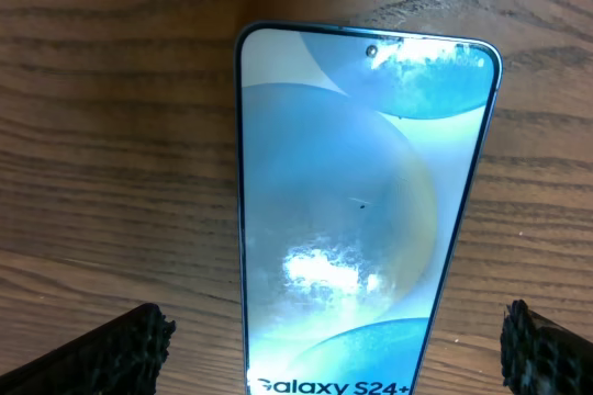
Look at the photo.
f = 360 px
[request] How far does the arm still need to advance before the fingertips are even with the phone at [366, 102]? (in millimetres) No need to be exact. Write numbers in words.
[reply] Thirty-two millimetres
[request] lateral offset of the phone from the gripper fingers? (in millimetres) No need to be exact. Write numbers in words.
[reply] Right eight millimetres
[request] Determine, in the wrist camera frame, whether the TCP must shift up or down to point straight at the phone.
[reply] Up
